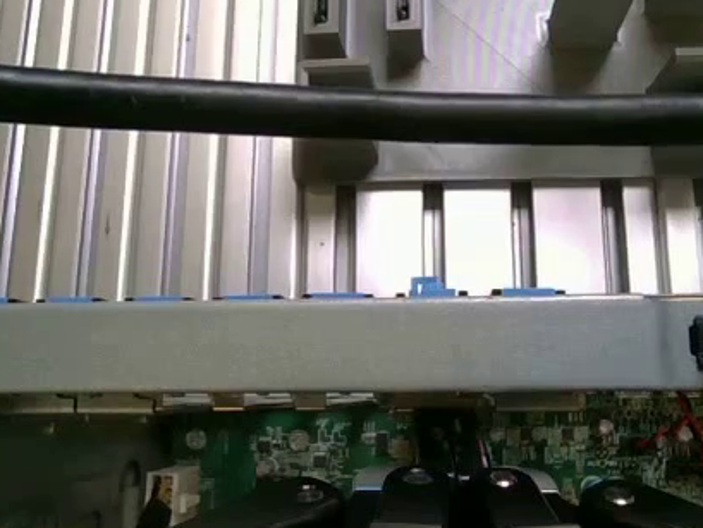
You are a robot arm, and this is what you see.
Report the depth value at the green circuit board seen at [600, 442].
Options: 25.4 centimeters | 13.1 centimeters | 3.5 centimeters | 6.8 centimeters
25.4 centimeters
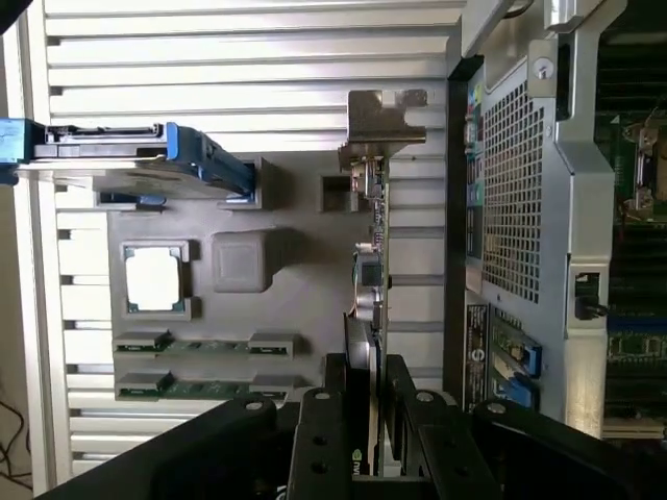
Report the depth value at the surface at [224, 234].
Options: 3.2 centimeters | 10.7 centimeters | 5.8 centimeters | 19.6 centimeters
19.6 centimeters
